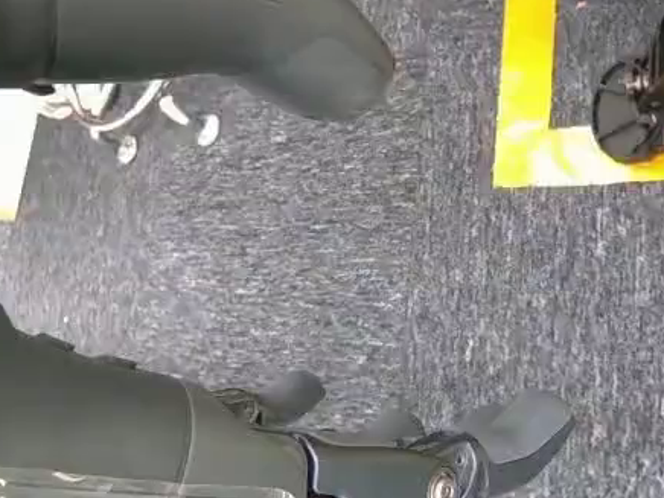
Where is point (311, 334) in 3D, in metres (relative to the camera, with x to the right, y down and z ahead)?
(-0.022, 0.101, 0.791)

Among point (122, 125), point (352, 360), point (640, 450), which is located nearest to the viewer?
point (640, 450)

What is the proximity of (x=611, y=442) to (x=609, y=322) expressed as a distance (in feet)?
0.346

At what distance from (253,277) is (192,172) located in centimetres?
20.1

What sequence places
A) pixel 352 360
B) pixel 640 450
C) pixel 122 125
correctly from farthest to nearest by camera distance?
pixel 122 125 → pixel 352 360 → pixel 640 450

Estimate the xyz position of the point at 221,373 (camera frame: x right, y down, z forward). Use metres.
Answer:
(-0.141, 0.162, 0.872)

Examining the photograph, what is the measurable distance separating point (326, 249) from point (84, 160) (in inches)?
21.62

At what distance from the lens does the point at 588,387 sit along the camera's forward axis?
0.576 meters

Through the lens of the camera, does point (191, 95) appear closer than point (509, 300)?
No

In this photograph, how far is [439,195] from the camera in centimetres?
70.5

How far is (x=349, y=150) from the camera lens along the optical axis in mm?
792

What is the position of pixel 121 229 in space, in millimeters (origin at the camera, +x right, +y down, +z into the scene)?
(-321, -30, 1047)

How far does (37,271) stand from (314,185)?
61.3 centimetres

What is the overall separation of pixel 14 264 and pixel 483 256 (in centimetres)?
91.5

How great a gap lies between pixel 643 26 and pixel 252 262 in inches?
20.93

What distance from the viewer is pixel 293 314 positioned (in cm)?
81.4

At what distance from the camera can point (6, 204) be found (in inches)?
49.75

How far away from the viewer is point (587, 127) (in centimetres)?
61.1

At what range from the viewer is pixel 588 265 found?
1.934ft

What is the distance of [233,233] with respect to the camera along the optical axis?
895 millimetres

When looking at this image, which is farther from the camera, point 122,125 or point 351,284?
point 122,125

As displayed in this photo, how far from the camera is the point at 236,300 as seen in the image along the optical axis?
2.874ft

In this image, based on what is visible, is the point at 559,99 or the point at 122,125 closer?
the point at 559,99
